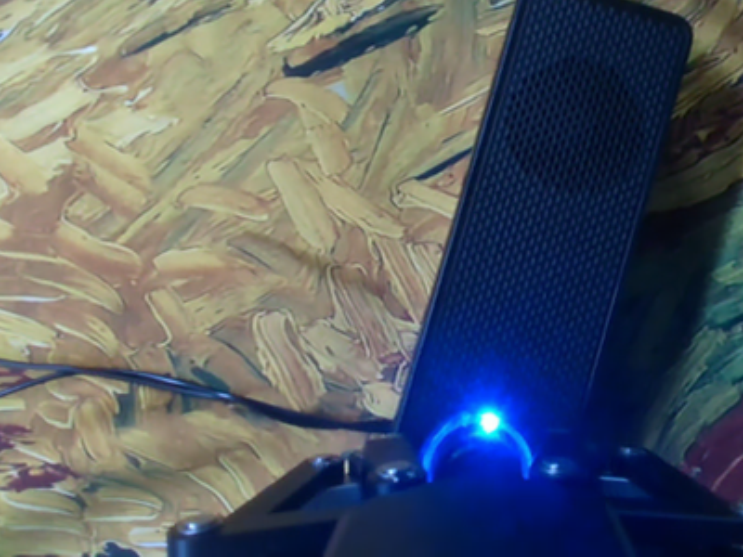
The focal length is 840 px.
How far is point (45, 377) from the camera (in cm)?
31.4
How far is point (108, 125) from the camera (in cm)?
31.9
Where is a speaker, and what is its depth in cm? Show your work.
Position in the image: (595, 49)
Opposite edges: (459, 203), (629, 252)
Apparent size = √((629 - 459)² + (252 - 203)²) = 177 px
Physical size ≈ 5.6 cm
Distance from the camera = focal length · physical size / apparent size = 840 · 5.6 / 177 = 26.6 cm
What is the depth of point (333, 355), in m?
0.317
